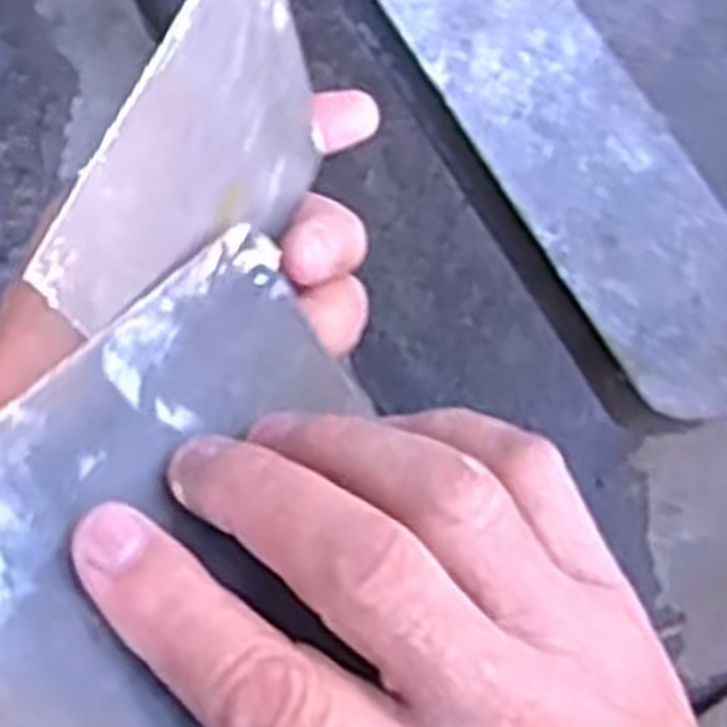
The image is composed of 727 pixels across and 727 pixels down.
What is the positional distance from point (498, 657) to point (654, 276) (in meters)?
0.74

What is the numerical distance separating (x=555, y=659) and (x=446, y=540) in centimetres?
3.1

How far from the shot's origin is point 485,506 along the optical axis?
24.1 centimetres

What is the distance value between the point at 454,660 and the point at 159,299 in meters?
0.11

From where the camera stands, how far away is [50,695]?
227mm

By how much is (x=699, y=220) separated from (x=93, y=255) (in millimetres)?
734

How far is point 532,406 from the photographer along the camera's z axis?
141.3 centimetres

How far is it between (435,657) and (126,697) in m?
0.06

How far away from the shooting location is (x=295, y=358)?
0.29 meters

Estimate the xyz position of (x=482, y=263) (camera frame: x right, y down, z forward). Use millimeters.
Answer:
(133, -115, 1415)

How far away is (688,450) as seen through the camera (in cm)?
143.7

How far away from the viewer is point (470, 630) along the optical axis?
23.2 centimetres

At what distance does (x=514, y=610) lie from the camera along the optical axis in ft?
0.81

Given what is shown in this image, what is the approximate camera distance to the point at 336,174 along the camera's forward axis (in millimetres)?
1540

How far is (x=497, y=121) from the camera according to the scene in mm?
940

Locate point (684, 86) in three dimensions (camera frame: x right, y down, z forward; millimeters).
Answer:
(385, -333, 1500)

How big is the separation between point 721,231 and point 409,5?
0.941ft

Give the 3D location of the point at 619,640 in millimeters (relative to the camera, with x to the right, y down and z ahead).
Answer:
(49, 52, 258)
